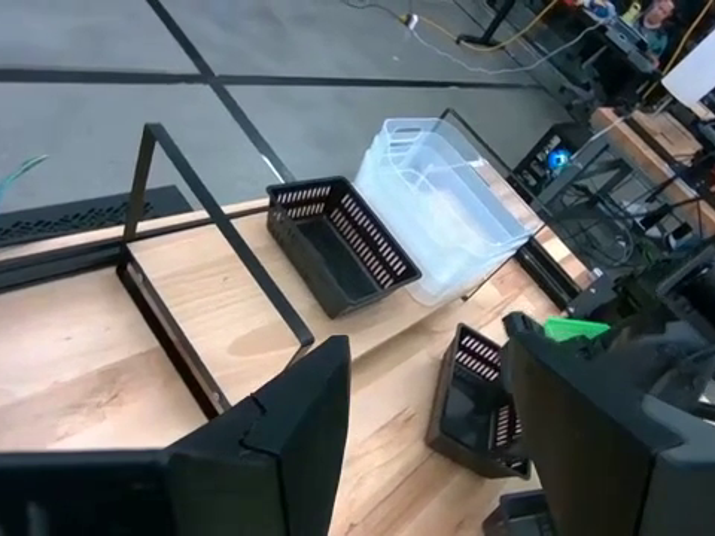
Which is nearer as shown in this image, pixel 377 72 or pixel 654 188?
pixel 654 188

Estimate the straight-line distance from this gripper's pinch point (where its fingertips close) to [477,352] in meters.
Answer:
0.496

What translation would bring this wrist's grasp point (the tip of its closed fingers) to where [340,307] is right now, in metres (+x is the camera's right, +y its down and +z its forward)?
(-0.033, 0.019, 0.371)

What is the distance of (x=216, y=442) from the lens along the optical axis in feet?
0.202

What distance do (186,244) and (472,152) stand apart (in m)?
0.373

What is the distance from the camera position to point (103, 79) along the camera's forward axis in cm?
189.0

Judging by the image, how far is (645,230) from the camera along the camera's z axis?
273.1 centimetres

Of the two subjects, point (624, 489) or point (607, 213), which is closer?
point (624, 489)

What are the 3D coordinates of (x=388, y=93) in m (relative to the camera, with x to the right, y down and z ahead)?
(0.194, -1.083, 2.983)

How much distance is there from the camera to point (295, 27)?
2.944 meters

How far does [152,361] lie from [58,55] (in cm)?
190.9

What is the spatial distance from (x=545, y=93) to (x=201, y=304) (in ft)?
16.526

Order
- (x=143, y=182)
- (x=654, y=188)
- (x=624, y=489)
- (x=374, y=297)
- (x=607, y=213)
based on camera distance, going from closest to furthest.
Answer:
(x=624, y=489)
(x=143, y=182)
(x=374, y=297)
(x=654, y=188)
(x=607, y=213)

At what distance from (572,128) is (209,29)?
2.024 m

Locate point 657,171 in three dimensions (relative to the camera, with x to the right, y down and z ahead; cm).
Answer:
(118.8, -38.1, 183.0)

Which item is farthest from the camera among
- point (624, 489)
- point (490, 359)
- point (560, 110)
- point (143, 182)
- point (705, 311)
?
point (560, 110)

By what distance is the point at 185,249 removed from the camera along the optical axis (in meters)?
0.471

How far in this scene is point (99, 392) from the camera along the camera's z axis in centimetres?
40.1

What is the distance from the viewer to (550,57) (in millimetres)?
4603

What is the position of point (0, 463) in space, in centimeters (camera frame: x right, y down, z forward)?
(-2.6, 1.5, 3.7)

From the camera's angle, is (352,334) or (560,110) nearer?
(352,334)

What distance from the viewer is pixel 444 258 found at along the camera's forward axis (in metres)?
0.536

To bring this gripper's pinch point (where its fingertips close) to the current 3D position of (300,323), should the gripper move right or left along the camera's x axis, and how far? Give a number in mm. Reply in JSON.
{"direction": "left", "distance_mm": 52}

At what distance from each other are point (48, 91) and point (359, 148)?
1293 millimetres

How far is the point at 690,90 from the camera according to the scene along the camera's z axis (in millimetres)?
1974

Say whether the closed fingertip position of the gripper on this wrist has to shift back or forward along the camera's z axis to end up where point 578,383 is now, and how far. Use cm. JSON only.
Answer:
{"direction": "back", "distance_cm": 3.3}

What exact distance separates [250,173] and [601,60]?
12.911 feet
